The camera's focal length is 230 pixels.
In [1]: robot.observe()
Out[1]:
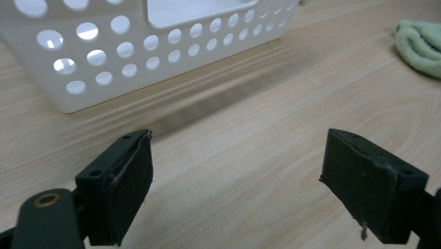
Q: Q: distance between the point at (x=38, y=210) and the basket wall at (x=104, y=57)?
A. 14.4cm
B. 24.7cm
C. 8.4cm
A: C.
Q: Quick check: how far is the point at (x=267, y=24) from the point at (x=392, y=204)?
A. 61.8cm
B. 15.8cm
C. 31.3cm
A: B.
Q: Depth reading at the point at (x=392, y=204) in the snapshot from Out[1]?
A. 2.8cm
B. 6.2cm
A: B.
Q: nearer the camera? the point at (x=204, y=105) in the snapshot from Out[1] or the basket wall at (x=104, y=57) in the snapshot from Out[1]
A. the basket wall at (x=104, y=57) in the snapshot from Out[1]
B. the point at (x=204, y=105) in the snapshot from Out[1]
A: A.
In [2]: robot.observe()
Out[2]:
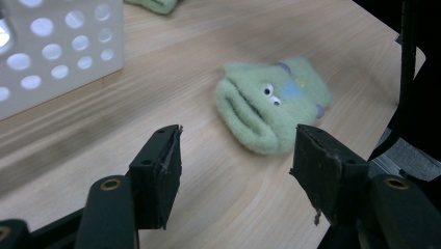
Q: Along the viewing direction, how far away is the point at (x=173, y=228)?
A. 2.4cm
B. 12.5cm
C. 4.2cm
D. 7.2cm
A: B.
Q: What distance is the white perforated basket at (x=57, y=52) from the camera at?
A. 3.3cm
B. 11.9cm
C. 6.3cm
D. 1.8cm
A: B.
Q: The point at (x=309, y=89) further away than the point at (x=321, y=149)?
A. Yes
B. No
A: A.
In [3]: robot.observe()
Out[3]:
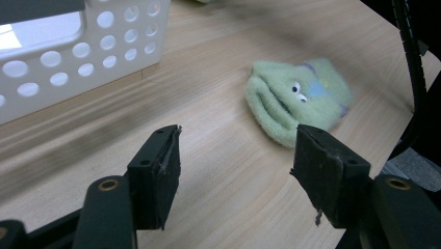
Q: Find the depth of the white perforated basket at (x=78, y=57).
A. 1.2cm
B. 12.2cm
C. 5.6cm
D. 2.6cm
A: B.
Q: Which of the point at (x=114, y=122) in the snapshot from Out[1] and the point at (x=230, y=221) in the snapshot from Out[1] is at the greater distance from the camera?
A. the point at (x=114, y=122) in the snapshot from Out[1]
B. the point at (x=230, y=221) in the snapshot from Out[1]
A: A.
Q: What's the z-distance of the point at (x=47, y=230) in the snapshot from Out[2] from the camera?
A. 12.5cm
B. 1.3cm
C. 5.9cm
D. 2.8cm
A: C.
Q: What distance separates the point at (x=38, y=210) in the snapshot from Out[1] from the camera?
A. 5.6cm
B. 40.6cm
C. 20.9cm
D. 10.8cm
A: A.
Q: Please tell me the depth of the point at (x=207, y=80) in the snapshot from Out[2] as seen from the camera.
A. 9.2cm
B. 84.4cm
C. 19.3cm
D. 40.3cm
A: C.
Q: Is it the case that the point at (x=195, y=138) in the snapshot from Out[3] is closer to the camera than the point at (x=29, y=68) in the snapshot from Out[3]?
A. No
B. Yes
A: A.
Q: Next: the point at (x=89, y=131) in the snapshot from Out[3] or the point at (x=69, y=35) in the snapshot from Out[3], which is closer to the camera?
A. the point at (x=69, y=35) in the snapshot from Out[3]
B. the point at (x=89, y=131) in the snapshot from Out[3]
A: A.
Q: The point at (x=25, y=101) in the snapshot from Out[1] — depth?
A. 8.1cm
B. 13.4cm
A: B.
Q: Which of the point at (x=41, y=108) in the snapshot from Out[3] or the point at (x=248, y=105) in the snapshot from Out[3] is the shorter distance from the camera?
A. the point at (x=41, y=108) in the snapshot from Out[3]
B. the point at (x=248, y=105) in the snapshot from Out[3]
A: A.
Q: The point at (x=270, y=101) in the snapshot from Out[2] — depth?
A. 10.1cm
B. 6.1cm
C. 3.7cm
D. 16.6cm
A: D.
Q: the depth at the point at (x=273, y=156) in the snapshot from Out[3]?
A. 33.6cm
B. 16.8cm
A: B.
